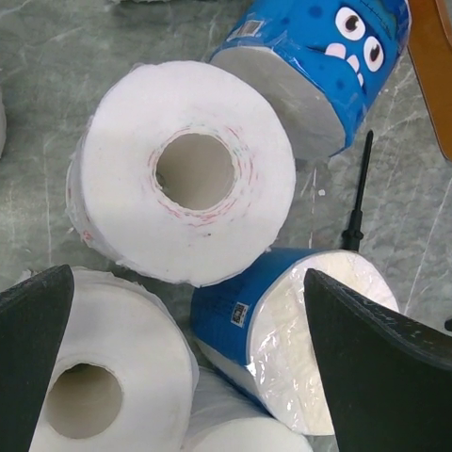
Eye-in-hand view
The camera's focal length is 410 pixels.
For the shortest reach from an image edge to the blue roll located at column 314, row 51, should the arm enter from the right or left edge? -> right
If a person described the bare white roll located at column 180, row 184 as being to the left of the blue roll located at column 314, row 51 here, did they make an error? -> no
